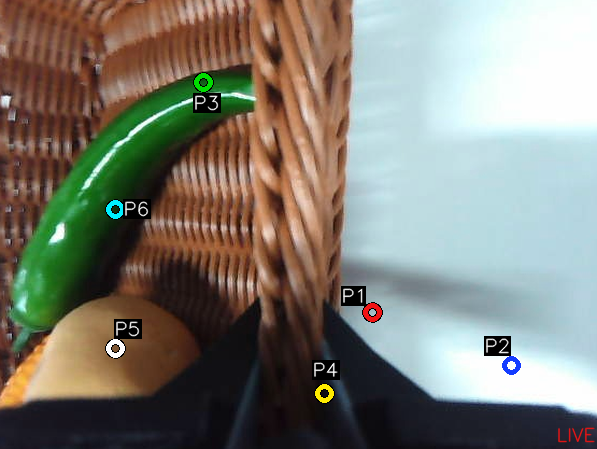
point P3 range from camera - 16 cm
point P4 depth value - 9 cm
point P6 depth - 18 cm
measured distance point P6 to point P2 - 15 cm
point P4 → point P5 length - 8 cm
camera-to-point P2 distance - 17 cm
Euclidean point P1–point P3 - 11 cm
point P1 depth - 19 cm
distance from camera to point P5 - 14 cm
